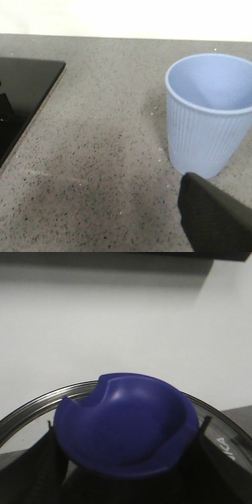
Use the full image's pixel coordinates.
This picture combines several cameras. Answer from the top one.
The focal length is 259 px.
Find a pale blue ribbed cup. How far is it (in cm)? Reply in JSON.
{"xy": [209, 117], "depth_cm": 19.9}
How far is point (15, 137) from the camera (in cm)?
34.2
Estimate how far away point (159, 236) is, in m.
0.24
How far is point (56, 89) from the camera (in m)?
0.42
